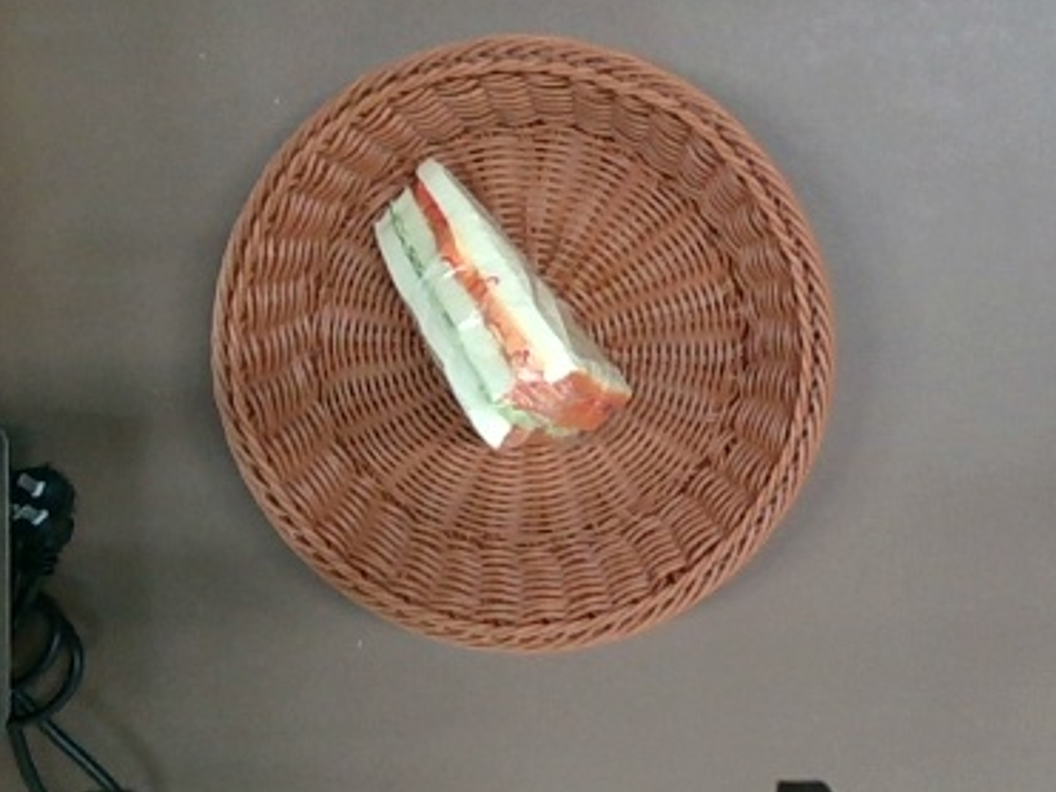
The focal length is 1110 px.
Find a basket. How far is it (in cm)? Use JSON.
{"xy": [650, 212], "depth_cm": 55.1}
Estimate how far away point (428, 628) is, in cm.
54.5
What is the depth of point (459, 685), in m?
0.605
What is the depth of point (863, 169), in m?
0.565
